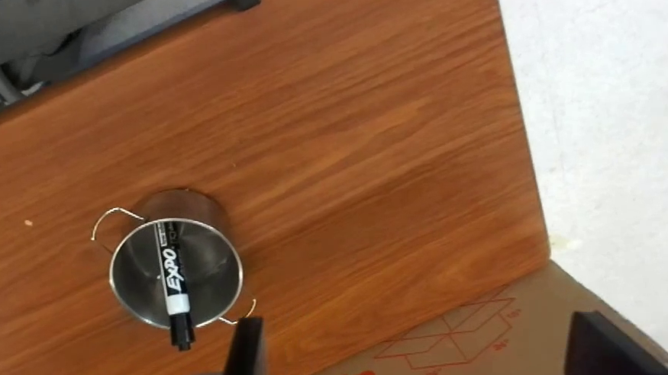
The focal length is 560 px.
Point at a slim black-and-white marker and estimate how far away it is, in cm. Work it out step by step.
Location: (166, 233)
Endpoints: (164, 222), (185, 349)
Span in pixels = sqrt((185 - 164)**2 + (349 - 222)**2) = 129 px
Actual span ~ 9.6 cm
Depth = focal length * actual span / span in pixels = 560 * 9.6 / 129 = 41.7 cm
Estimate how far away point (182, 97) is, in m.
0.41
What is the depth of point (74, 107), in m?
0.40
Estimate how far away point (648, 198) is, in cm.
137.6
